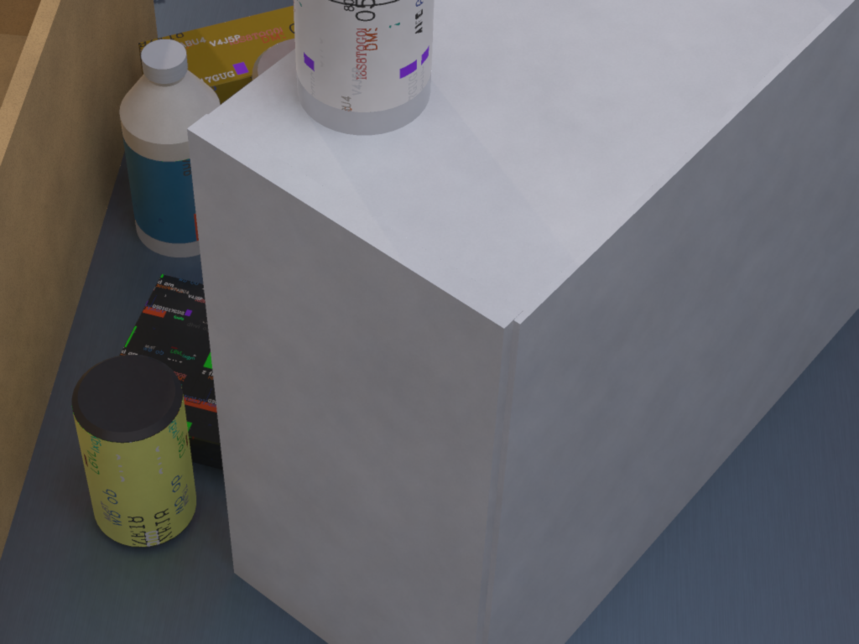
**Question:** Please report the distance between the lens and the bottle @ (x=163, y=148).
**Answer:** Approximately 122.7 centimetres.

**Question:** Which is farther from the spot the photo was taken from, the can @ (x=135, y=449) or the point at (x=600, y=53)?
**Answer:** The can @ (x=135, y=449) is further away.

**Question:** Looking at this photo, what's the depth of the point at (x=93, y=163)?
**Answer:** Looks like 128.6 centimetres.

